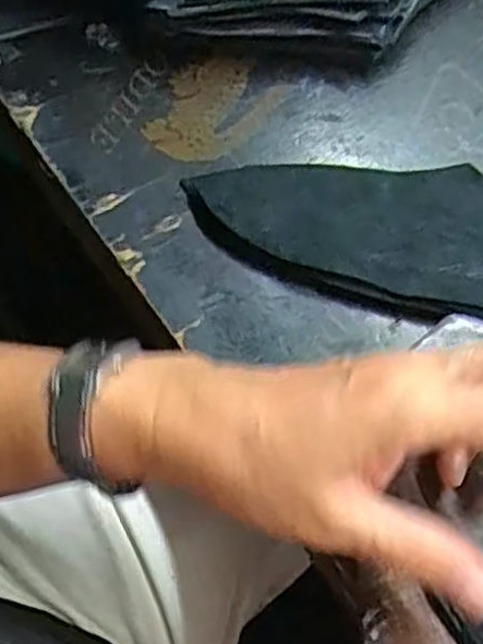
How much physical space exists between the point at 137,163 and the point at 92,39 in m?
0.077

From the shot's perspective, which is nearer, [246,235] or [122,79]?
[246,235]

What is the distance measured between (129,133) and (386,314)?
0.518 ft

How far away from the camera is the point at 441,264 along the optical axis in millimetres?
334

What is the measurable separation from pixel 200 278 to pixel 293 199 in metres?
0.057

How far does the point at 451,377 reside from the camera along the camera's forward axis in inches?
9.85

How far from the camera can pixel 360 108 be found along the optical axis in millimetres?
385

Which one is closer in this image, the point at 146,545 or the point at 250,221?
the point at 250,221

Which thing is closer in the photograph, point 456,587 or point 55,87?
point 456,587

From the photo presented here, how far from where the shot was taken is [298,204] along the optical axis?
1.143 ft

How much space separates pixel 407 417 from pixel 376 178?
154 millimetres

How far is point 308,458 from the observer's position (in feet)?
0.795

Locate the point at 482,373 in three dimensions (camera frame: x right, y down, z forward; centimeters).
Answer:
(8.3, 1.8, 25.2)

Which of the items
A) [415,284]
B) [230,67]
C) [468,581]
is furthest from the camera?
[230,67]

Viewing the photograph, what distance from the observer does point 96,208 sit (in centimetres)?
36.7

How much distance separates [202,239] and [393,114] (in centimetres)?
11.9

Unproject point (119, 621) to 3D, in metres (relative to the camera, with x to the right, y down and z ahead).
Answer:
(-0.065, 0.160, 0.394)

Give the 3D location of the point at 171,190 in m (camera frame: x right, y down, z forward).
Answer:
(-0.033, -0.063, 0.368)

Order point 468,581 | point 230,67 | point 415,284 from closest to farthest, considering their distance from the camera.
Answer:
point 468,581 → point 415,284 → point 230,67

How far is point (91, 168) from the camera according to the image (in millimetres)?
378

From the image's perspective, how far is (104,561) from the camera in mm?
389

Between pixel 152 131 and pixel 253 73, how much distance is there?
0.060 m

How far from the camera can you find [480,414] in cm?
23.3
